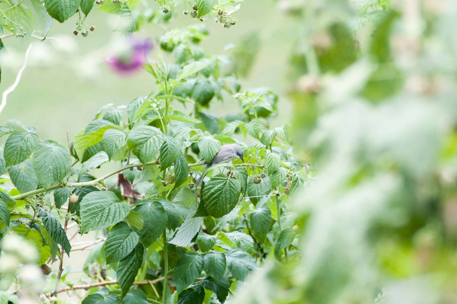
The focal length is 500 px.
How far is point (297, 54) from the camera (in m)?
0.603
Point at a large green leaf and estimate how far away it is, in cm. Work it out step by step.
Pixel: (129, 268)
Opposite edges: (122, 295), (140, 242)
Size in pixels = sqrt((140 - 122)^2 + (295 - 242)^2) = 56 px
True size ≈ 12.2 cm
Distance = focal length * true size / size in pixels = 500 * 12.2 / 56 = 108.9 cm
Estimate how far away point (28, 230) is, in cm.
115.7
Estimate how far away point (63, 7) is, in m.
1.050
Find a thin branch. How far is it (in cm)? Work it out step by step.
Pixel: (107, 175)
Opposite edges: (12, 197), (261, 164)
Size in pixels = sqrt((261 - 12)^2 + (197 - 164)^2) = 251 px
True size ≈ 56.2 cm
Distance = focal length * true size / size in pixels = 500 * 56.2 / 251 = 112.0 cm
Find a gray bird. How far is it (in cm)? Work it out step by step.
Pixel: (224, 157)
Opposite edges: (197, 180), (240, 146)
Size in pixels = sqrt((240 - 197)^2 + (180 - 146)^2) = 55 px
True size ≈ 13.5 cm
Distance = focal length * true size / size in pixels = 500 * 13.5 / 55 = 122.7 cm
